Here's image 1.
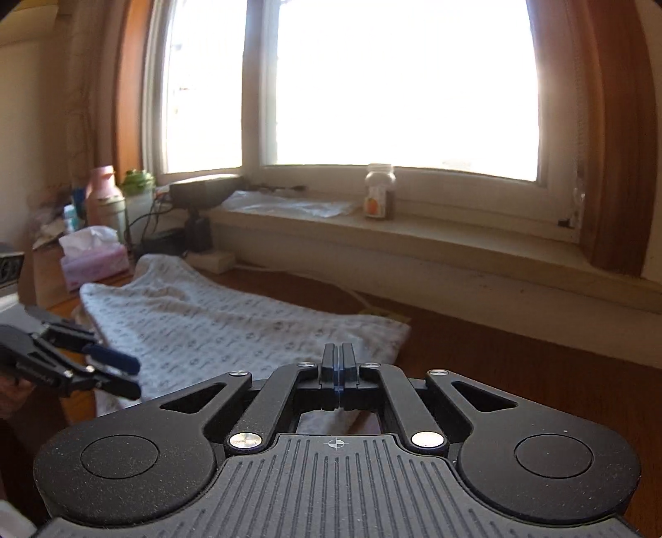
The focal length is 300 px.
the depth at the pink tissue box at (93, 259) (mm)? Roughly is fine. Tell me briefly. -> Around 492 mm.
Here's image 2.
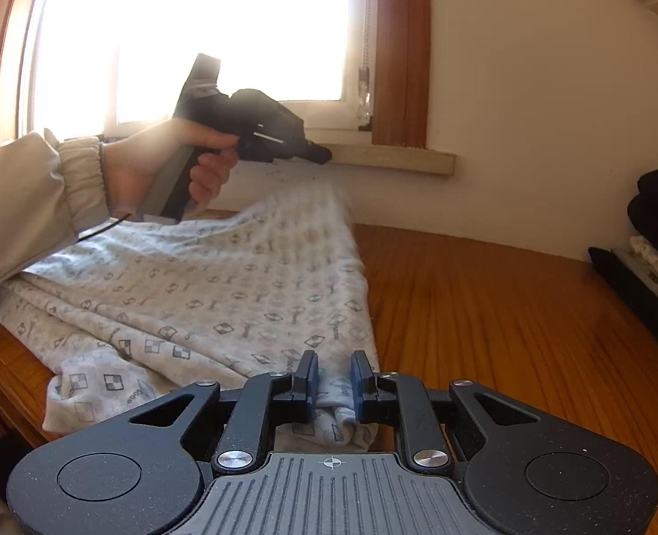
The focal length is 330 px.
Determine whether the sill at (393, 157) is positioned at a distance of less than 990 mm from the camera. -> yes
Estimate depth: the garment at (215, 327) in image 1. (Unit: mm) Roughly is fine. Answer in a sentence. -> The camera is 346 mm from the garment at (215, 327) in image 1.
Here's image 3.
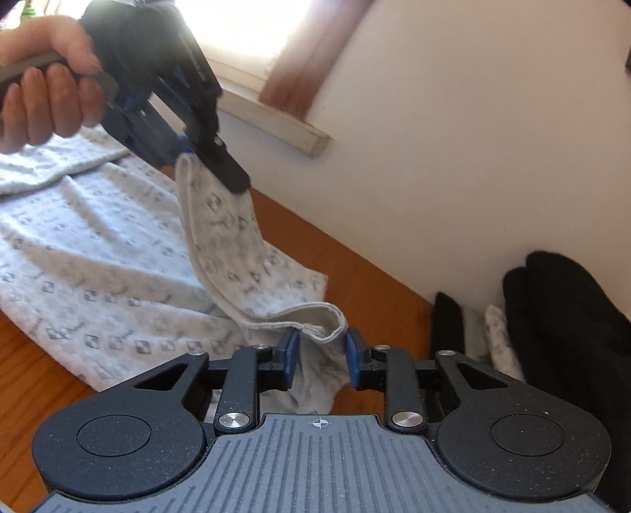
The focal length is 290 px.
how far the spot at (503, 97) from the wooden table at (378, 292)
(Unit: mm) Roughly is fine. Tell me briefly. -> My estimate is 265 mm.
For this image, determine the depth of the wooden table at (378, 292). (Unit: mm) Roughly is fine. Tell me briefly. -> Around 294 mm.
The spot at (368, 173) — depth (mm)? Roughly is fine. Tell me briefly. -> Roughly 328 mm.
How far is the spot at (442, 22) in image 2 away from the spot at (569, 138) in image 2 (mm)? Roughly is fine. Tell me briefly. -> Straight line: 244 mm.
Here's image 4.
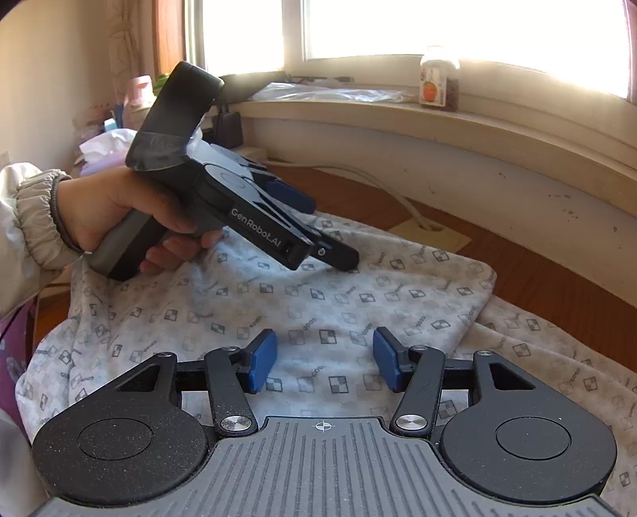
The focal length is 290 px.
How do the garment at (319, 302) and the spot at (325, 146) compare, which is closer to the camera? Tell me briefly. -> The garment at (319, 302).
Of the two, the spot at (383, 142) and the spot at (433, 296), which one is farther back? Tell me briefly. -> The spot at (383, 142) is further.
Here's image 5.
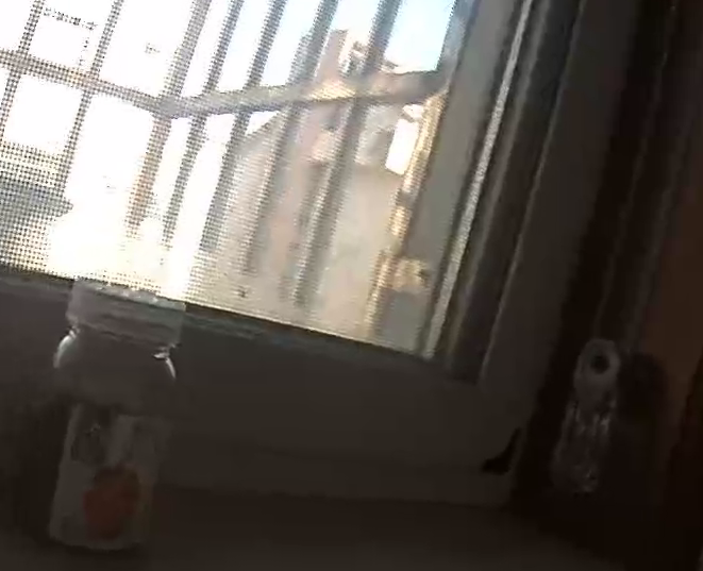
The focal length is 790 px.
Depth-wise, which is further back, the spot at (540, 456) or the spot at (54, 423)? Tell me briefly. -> The spot at (540, 456) is more distant.
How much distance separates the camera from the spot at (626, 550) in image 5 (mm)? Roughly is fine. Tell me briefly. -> Its depth is about 421 mm.
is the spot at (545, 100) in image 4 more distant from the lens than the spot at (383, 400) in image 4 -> yes
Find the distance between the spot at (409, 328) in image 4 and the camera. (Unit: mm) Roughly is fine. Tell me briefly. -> About 160 mm.
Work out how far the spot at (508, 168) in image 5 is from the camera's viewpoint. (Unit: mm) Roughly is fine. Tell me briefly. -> Maybe 464 mm.
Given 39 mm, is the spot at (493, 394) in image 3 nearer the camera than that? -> no
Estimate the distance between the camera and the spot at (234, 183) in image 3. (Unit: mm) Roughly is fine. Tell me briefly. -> 199 mm.
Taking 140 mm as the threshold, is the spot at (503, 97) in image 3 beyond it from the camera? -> yes
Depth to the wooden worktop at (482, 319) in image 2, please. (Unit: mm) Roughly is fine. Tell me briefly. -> Its depth is about 224 mm.
